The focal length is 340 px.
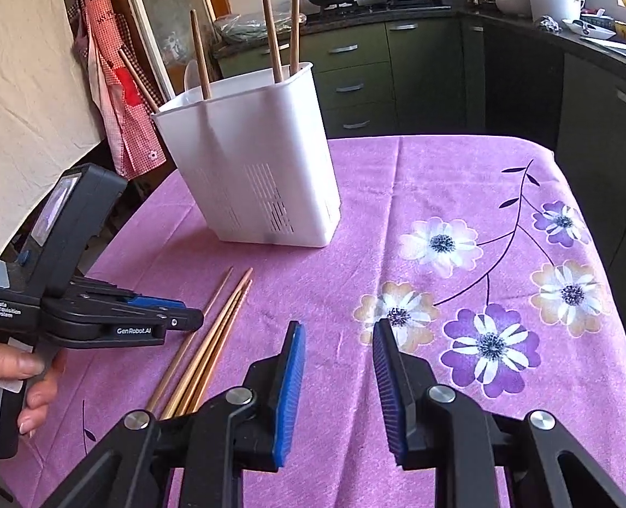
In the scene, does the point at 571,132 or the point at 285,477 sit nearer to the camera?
the point at 285,477

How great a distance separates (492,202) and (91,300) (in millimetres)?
349

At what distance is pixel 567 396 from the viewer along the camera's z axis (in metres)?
0.157

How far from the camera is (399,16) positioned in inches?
51.94

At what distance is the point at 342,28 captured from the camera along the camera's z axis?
4.558 feet

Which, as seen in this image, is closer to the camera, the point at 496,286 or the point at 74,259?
the point at 74,259

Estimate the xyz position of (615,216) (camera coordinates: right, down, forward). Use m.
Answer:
(0.785, -0.098, 0.609)

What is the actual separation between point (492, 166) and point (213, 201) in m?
0.313

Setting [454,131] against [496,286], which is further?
[454,131]

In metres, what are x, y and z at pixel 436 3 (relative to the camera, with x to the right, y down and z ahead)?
(0.683, -1.450, 1.447)

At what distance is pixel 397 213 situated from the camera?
327 mm

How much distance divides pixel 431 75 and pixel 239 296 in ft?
5.635

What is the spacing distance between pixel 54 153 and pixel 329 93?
4.436 ft

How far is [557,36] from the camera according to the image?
0.621 meters

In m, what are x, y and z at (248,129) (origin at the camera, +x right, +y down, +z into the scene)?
(-0.049, -0.093, 0.238)

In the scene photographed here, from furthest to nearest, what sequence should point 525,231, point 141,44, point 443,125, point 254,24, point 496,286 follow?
1. point 443,125
2. point 254,24
3. point 141,44
4. point 525,231
5. point 496,286

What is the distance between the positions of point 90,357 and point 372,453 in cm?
29.0

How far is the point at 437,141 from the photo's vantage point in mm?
415

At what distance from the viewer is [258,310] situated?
0.920 ft

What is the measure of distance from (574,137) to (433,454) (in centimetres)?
106.5

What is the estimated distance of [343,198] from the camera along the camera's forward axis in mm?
367

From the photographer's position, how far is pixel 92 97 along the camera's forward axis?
99.7 centimetres

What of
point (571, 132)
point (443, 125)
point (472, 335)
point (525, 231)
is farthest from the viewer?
point (443, 125)
